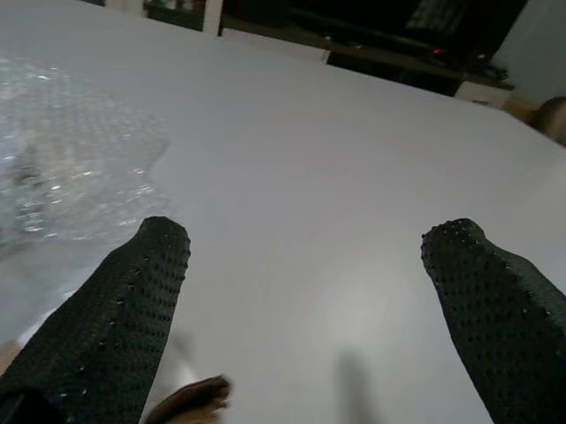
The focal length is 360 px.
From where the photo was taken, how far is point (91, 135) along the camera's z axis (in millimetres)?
222

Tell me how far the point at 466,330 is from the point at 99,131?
232 mm

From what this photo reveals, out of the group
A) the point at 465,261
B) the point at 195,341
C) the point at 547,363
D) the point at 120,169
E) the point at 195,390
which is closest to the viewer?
the point at 547,363

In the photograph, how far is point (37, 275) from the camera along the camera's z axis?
15.0 centimetres

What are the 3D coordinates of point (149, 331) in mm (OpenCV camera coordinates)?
(-27, 25, 72)

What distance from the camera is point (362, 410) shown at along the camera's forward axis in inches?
5.88

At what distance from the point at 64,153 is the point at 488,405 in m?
0.21

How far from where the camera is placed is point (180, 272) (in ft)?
0.30

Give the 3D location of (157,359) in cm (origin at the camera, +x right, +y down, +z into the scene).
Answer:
(-2.7, 3.3, 7.7)

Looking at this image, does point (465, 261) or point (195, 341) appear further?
point (195, 341)

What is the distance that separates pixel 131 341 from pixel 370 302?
15.8cm

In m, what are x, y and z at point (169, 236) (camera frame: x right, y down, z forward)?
(-0.027, 0.007, 0.086)

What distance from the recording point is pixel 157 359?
0.252ft

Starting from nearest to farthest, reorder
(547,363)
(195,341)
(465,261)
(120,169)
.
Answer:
(547,363), (465,261), (195,341), (120,169)

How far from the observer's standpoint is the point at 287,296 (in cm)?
18.6

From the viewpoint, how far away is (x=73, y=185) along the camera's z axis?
179mm

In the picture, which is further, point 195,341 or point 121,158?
point 121,158

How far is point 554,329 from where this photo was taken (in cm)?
6.1

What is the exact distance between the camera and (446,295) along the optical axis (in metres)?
0.09

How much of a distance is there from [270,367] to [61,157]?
0.15m

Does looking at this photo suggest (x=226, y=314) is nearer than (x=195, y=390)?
No
